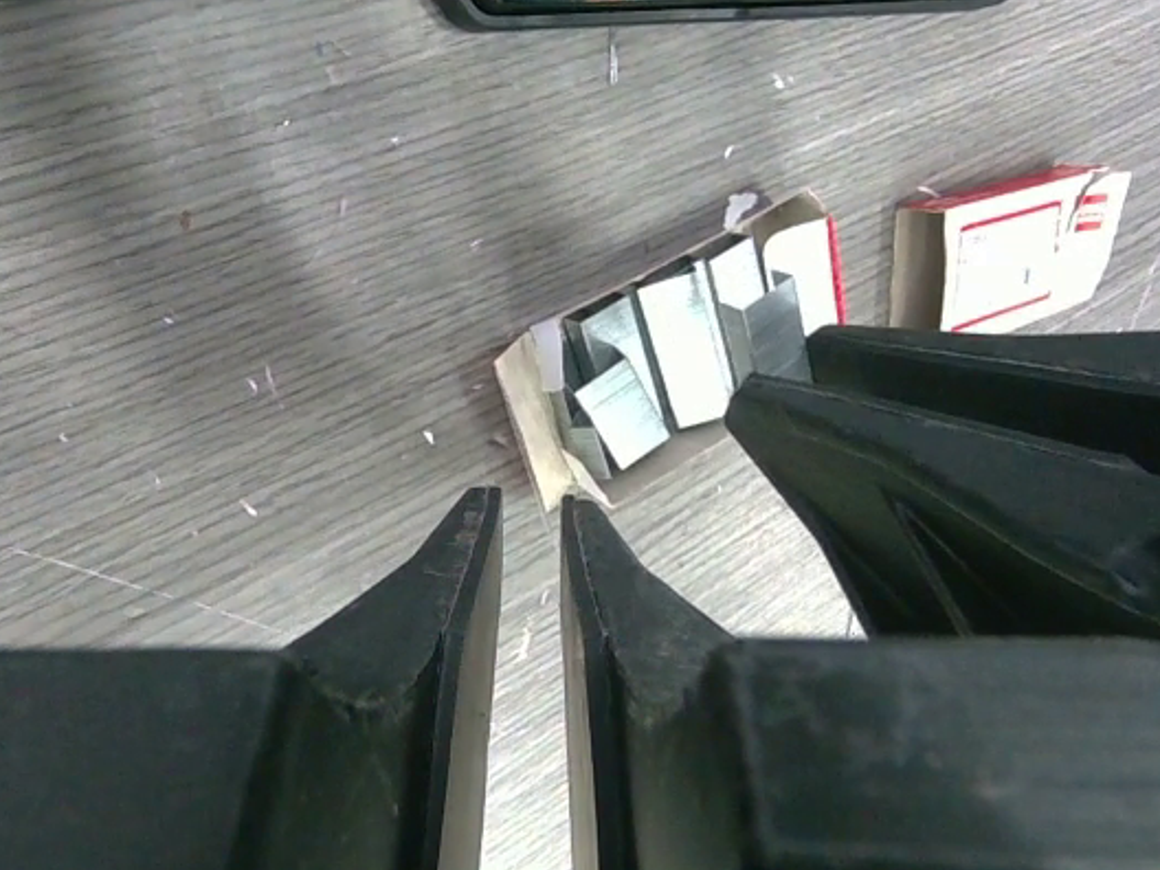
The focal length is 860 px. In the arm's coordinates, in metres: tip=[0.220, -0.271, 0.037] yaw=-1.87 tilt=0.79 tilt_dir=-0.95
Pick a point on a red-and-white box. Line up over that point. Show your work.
Red-and-white box: pixel (994, 258)
Going straight down, the gripper lands at: (464, 468)
Offset right in the picture ≈ 0.139 m
Offset up in the picture ≈ 0.037 m
Picture right, in the arm's axes = (cos(yaw), sin(yaw)) = (cos(-1.87), sin(-1.87)) = (-0.295, -0.956)
Picture up, in the arm's axes = (-sin(yaw), cos(yaw)) = (0.956, -0.295)
Move = offset right * picture right + offset up * picture up = 0.139 * (-0.295, -0.956) + 0.037 * (0.956, -0.295) = (-0.006, -0.144) m
New position = tip + move = (0.220, -0.271) + (-0.006, -0.144) = (0.214, -0.415) m
Length of the move = sqrt((-0.006)^2 + (-0.144)^2) = 0.144 m
Lined up before the move (within 0.02 m)? 0.144 >= 0.02, so no
